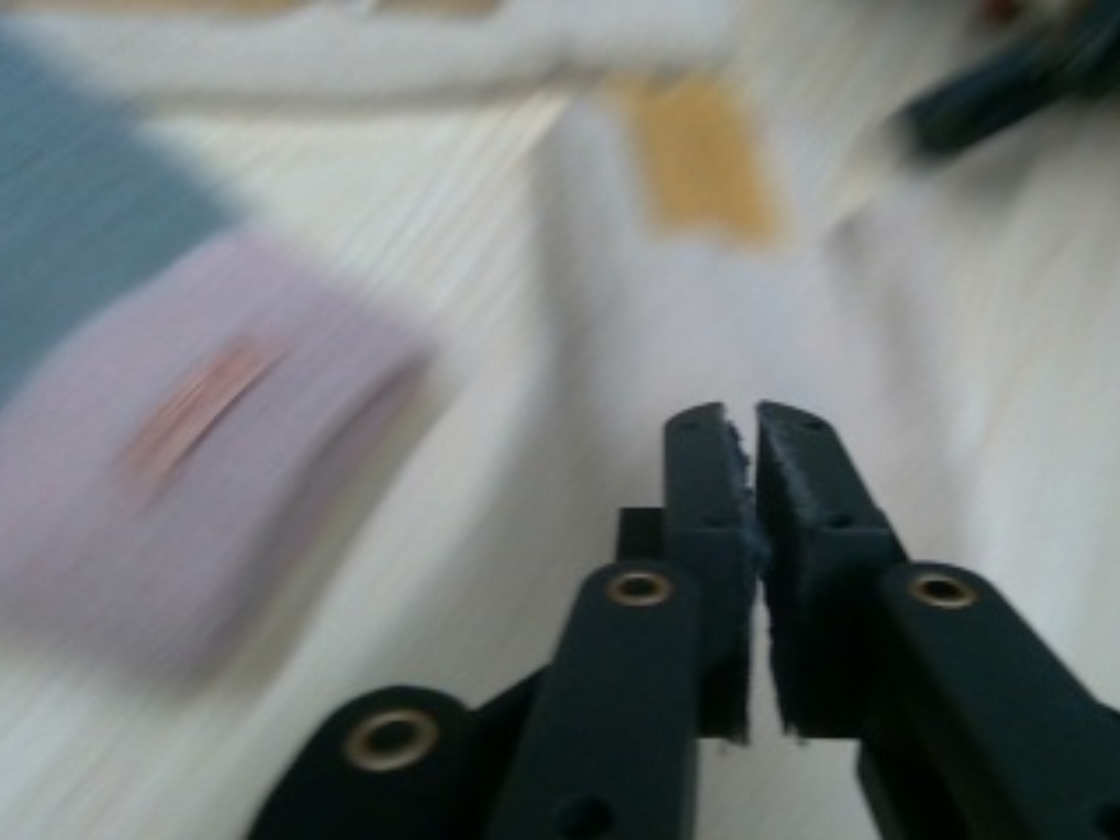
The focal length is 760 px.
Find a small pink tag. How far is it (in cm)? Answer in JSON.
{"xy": [225, 376], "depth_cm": 13.7}
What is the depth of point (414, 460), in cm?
15.6
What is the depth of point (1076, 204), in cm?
23.8
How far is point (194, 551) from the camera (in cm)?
12.0
